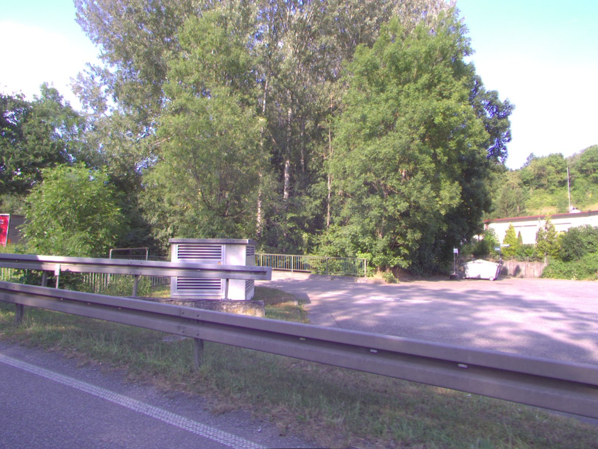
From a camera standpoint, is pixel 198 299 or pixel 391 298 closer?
pixel 198 299

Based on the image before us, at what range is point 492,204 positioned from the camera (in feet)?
84.6

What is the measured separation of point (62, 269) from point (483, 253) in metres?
50.8

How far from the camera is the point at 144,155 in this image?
30706 mm

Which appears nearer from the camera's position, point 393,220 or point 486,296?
point 486,296

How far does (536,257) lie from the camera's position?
41.0 m

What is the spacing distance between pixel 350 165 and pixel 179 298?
1205 centimetres

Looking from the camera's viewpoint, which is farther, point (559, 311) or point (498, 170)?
point (498, 170)

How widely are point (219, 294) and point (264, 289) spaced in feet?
14.7

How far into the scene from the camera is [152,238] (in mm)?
28784

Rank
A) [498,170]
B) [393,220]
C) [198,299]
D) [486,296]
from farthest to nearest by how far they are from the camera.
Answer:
[498,170] → [393,220] → [486,296] → [198,299]

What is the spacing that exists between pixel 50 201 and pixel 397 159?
15703mm

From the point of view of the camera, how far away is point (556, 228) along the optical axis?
4063 cm

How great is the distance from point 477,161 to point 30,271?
24.5m

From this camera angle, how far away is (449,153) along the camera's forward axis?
20.5 meters

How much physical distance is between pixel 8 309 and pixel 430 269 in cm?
2849

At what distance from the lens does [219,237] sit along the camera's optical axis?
1234 cm

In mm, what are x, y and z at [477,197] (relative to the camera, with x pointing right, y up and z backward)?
(11632, 1666, -23924)

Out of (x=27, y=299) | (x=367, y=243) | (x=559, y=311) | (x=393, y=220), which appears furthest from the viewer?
(x=393, y=220)

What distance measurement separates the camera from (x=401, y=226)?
20.9 metres

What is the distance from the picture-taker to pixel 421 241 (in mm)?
21223

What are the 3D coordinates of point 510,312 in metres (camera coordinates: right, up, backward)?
(6.79, -2.70, -11.72)

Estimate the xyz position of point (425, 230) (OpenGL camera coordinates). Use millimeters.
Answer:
(7119, -341, -20594)
